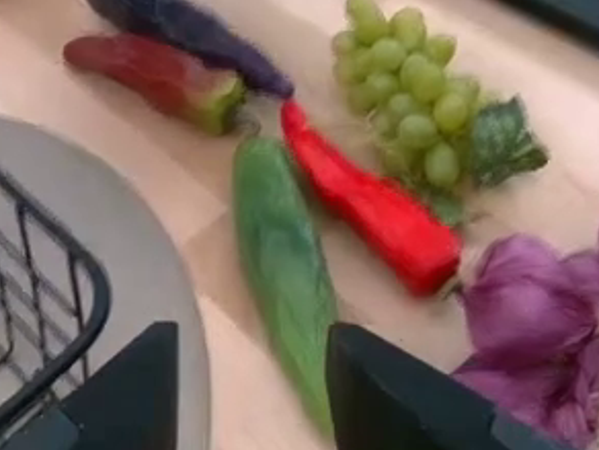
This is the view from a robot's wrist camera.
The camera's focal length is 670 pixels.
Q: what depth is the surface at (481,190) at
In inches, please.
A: 14.9 inches.
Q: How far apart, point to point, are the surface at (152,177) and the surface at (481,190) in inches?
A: 7.1 inches.
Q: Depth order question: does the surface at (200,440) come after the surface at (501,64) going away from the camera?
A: No.
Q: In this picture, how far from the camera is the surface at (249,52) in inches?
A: 15.7 inches.
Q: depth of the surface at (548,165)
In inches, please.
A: 15.6 inches.
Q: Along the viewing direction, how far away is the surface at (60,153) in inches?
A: 14.9 inches.
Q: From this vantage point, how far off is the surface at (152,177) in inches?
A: 14.7 inches.
